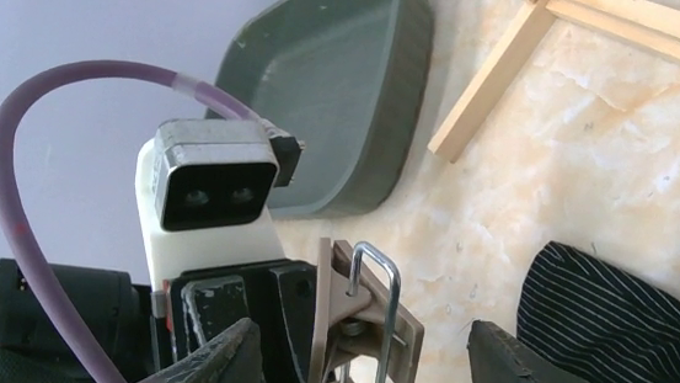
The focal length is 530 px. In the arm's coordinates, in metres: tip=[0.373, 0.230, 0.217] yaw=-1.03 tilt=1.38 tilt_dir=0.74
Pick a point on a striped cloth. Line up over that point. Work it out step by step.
Striped cloth: at (603, 324)
Going straight down, the gripper lands at: (369, 330)
Error right in the picture ≈ -0.009 m, ignoring height (the point only appears right of the landing spot because of the viewpoint)
Error up in the picture ≈ 0.046 m
Picture right, in the arm's axes = (cos(yaw), sin(yaw)) = (cos(-1.03), sin(-1.03)) = (0.515, -0.857)
Picture up, in the arm's axes = (-sin(yaw), cos(yaw)) = (0.857, 0.515)
Move = error right · picture right + error up · picture up = -0.009 · (0.515, -0.857) + 0.046 · (0.857, 0.515) = (0.035, 0.031) m
New position = tip + move = (0.373, 0.230) + (0.035, 0.031) = (0.408, 0.261) m
Distance to move = √(0.035² + 0.031²) = 0.047 m
Lined up before the move (within 0.02 m)? 0.047 ≥ 0.02, so no
